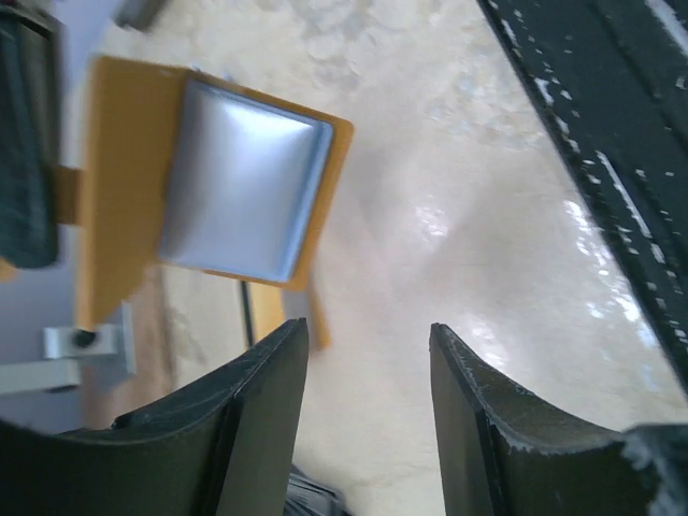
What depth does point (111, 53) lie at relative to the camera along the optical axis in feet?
2.36

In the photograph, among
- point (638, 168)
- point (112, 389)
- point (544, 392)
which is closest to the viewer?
point (638, 168)

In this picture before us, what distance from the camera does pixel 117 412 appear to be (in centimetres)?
54.8

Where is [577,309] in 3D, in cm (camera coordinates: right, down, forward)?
(11.6, 2.5, 21.7)

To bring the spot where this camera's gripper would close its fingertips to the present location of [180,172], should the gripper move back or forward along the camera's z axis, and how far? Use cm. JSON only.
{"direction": "forward", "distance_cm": 6.0}

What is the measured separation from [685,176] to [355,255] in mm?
203

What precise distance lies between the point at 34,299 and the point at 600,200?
2.555 feet

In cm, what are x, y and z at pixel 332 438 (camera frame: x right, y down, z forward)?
(-0.7, 12.7, 32.6)

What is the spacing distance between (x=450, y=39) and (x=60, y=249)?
0.801 ft

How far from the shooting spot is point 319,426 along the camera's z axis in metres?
0.34

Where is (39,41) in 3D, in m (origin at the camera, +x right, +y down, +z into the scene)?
(-0.094, -0.068, 0.154)

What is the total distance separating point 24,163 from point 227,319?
0.29 metres

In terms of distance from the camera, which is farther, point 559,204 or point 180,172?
point 559,204

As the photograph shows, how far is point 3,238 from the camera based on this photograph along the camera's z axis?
16.7 cm

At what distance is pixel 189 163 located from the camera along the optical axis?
8.16 inches

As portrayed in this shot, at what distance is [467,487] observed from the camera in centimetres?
8.2

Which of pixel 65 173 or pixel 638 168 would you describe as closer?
pixel 65 173

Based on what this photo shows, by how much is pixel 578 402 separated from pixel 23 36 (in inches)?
10.03

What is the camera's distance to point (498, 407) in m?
0.08

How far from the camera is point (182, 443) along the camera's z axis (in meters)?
0.06

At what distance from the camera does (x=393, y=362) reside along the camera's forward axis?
0.29 m

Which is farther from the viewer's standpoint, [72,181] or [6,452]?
[72,181]

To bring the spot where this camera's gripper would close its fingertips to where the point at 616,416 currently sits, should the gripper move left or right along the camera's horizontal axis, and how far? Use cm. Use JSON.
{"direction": "right", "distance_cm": 11.9}

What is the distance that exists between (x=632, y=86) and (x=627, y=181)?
1.79 inches

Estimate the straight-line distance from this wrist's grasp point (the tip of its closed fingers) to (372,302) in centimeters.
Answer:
16.5

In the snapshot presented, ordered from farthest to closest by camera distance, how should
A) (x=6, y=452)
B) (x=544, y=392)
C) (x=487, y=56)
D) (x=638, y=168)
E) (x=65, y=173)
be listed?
(x=487, y=56) > (x=544, y=392) > (x=638, y=168) > (x=65, y=173) > (x=6, y=452)

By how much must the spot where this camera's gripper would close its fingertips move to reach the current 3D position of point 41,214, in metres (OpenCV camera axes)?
(-0.109, -0.040, 0.018)
